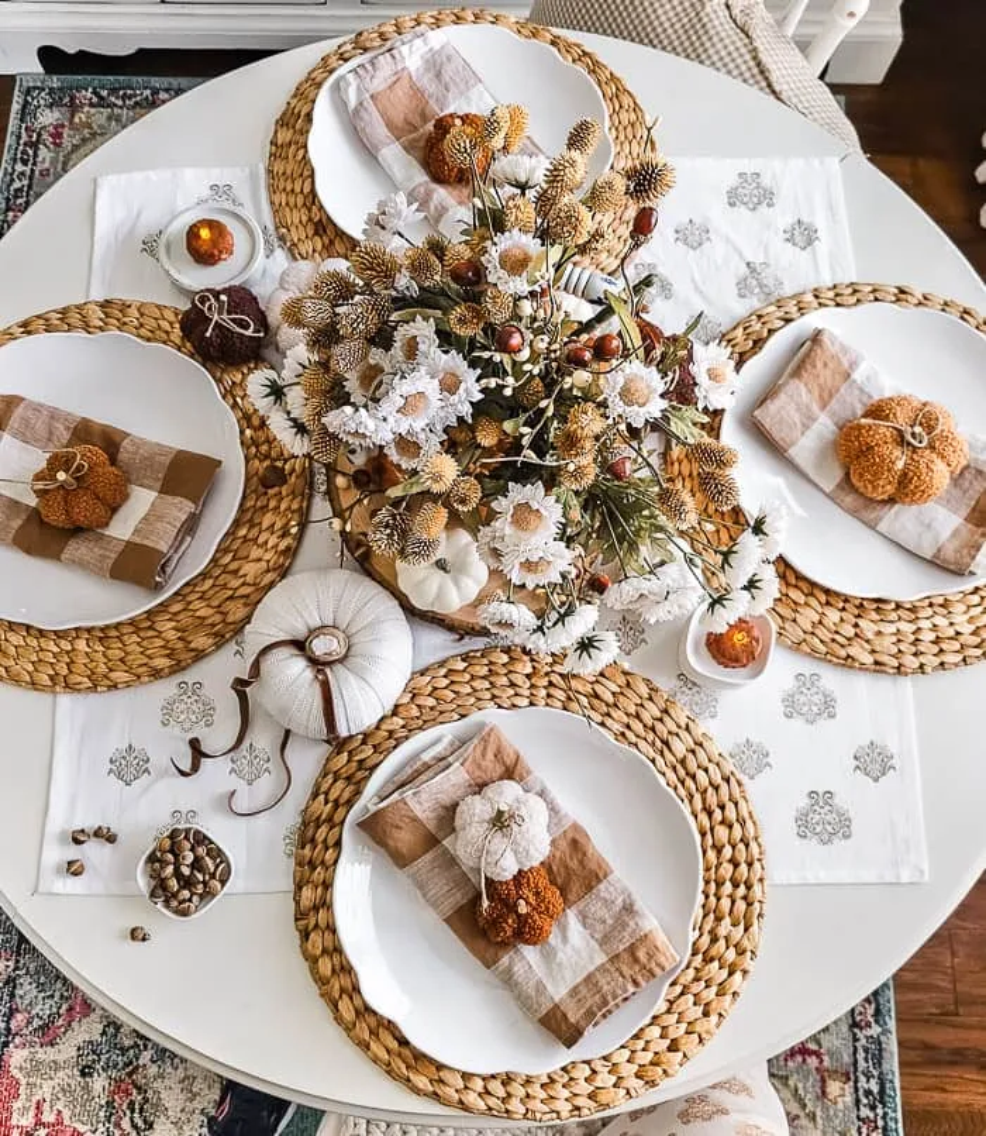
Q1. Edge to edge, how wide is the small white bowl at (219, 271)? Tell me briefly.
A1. The estimated width of the small white bowl at (219, 271) is 0.09 m.

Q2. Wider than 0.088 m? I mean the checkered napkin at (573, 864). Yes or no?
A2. yes

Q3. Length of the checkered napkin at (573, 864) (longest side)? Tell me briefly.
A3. From one end to the other, the checkered napkin at (573, 864) is roughly 0.25 m.

